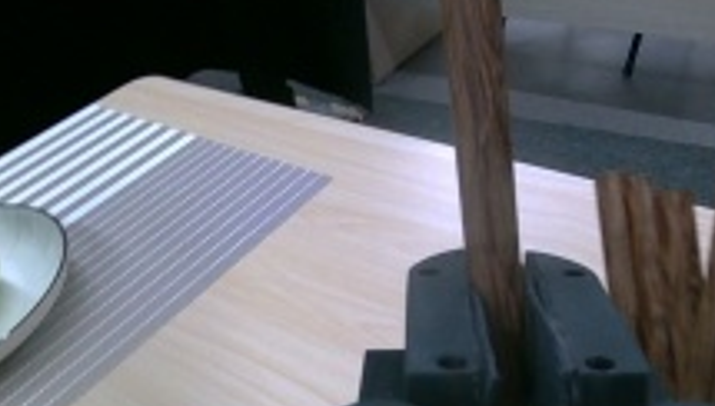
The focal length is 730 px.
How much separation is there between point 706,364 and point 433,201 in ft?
1.201

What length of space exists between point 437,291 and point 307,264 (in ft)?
1.210

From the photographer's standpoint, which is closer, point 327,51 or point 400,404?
point 400,404

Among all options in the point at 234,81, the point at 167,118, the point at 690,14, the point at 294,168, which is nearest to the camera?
the point at 294,168

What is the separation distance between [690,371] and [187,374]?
32.7cm

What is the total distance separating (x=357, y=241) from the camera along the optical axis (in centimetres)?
47.2

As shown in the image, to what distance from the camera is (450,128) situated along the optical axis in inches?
72.70

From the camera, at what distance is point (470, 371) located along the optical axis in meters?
0.075

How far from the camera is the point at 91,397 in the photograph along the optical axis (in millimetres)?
405

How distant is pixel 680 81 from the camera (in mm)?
1795

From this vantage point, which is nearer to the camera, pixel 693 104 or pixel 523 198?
pixel 523 198

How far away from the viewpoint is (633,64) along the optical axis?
1.898 m

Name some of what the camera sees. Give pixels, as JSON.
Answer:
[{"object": "brown wooden stick", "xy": [470, 71]}]

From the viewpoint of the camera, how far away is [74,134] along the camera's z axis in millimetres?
671

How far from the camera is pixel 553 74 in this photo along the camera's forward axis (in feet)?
6.382

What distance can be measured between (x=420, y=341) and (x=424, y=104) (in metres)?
1.925

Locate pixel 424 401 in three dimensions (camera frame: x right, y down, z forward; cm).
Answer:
(0.7, 2.1, 7.5)

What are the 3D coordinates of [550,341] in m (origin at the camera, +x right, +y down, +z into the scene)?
(0.023, 0.016, 0.081)
